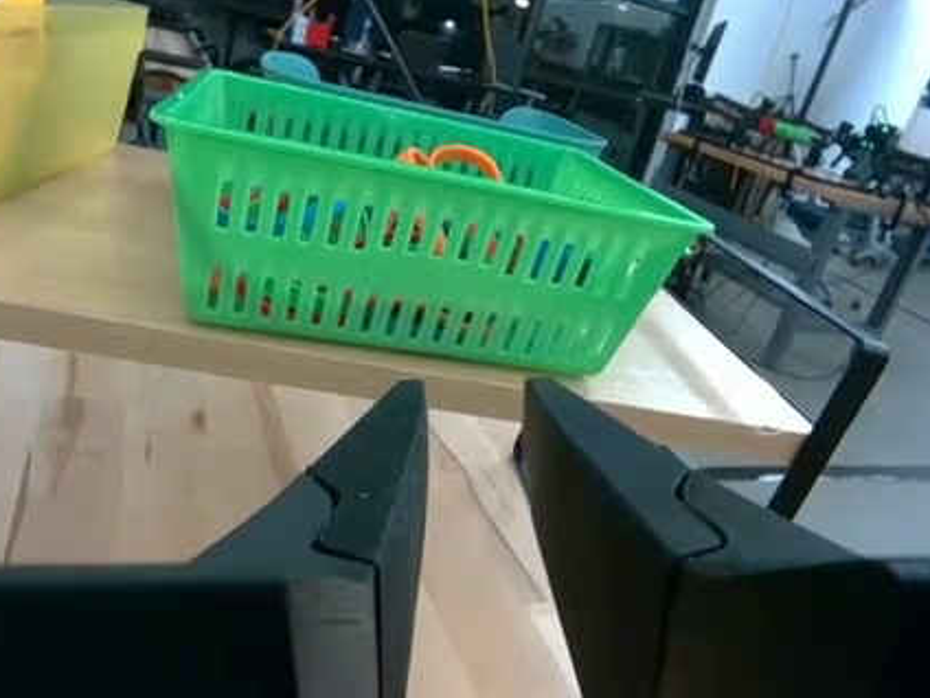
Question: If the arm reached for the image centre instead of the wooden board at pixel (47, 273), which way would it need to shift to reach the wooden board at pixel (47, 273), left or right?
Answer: left

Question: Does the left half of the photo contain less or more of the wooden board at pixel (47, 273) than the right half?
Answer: more

